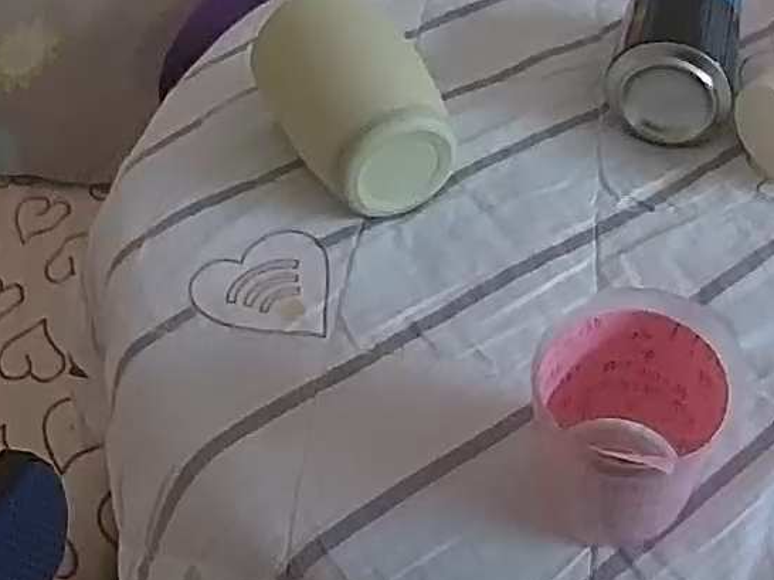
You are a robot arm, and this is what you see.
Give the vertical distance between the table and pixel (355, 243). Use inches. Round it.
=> 0
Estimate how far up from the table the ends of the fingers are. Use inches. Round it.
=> 7
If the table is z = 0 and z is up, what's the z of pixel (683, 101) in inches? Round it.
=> 1
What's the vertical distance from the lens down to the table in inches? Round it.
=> 11
